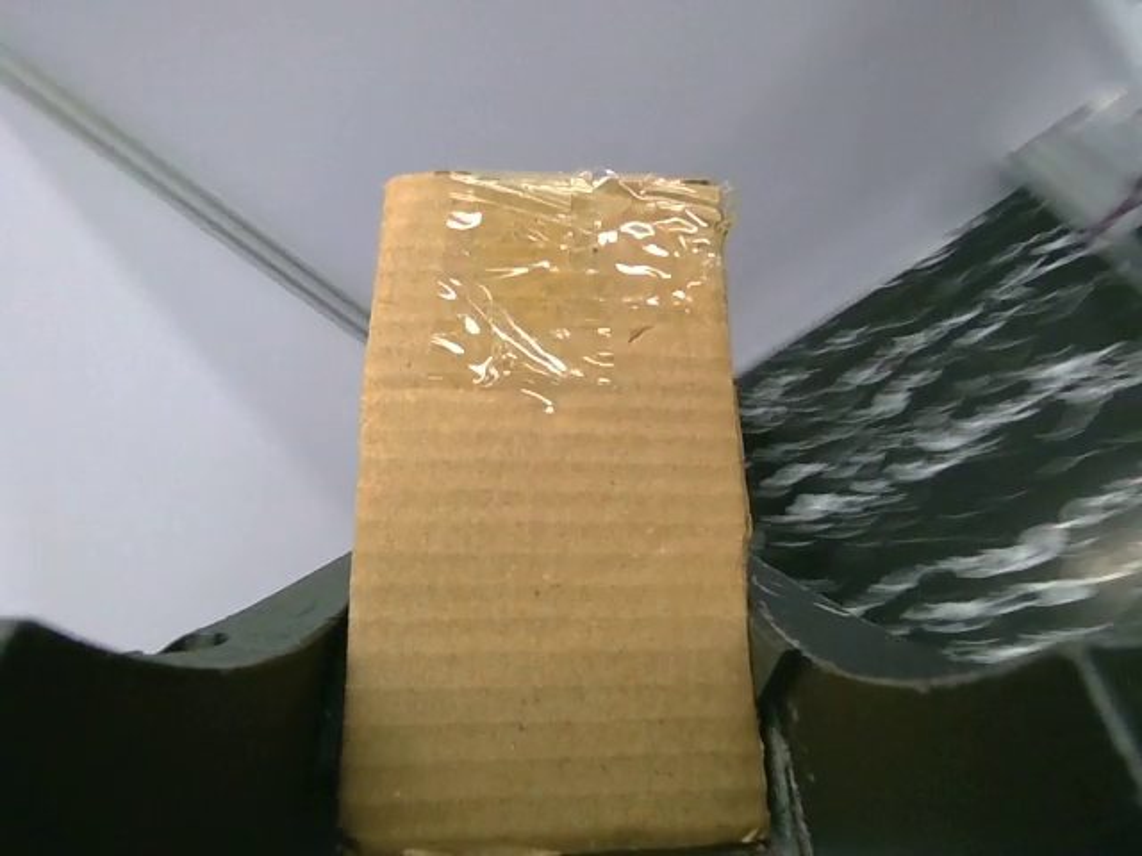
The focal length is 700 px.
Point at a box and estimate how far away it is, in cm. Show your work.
Pixel: (548, 687)
Endpoints: (358, 513), (747, 509)
Apparent size = √((747 − 358)² + (513 − 509)²) = 389 px
Actual size ≈ 5.0 cm
Distance = focal length × actual size ÷ apparent size = 700 × 5.0 ÷ 389 = 9.0 cm
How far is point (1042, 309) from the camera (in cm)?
68.5
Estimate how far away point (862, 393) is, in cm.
78.1
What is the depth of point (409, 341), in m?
0.094
